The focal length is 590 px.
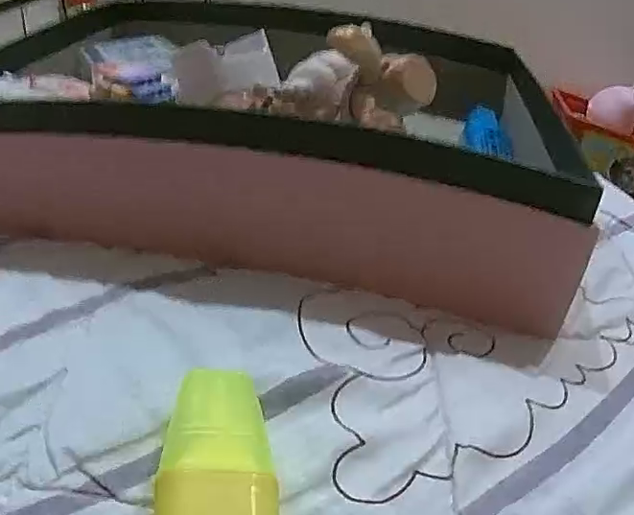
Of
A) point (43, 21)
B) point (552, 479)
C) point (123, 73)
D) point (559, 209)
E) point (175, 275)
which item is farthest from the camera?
point (43, 21)

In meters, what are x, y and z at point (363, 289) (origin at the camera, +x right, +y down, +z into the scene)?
(0.016, 0.011, 0.208)

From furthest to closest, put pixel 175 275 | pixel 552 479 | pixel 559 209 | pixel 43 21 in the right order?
pixel 43 21 > pixel 175 275 > pixel 559 209 > pixel 552 479

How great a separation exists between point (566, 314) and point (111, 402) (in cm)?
15.3

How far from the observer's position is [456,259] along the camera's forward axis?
0.196m

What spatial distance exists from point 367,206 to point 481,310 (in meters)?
0.054

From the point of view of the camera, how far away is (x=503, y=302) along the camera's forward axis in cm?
19.9

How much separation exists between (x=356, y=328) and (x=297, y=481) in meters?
0.063

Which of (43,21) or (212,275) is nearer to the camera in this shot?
(212,275)

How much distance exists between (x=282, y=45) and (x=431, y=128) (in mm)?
115

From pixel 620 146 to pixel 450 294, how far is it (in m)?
1.076

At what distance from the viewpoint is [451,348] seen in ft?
0.607

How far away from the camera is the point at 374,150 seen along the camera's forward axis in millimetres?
183

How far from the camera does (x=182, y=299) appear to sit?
191 mm

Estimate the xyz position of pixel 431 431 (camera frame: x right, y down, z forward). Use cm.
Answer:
(3.2, 4.6, 15.5)

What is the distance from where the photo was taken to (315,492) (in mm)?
133

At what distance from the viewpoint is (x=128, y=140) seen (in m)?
0.194

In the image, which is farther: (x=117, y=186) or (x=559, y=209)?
(x=117, y=186)

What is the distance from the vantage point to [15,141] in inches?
7.84

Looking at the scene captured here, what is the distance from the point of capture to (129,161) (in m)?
0.198

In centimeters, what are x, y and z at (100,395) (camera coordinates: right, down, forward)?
(-5.9, 3.7, 15.1)
